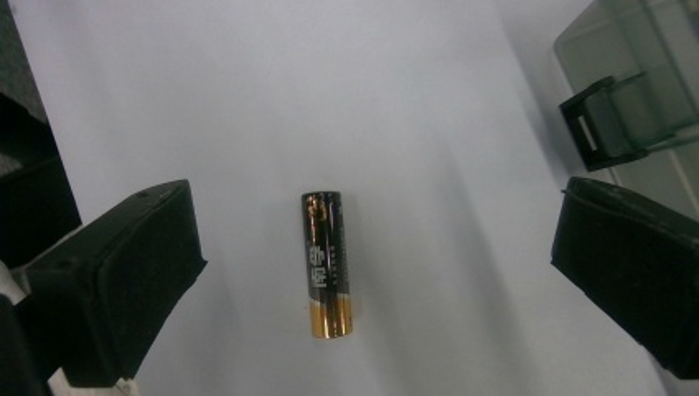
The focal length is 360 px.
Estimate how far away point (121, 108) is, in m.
0.138
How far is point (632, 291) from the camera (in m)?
0.067
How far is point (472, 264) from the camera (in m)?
0.130
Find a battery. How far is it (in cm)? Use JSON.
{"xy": [323, 226], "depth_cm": 12.0}
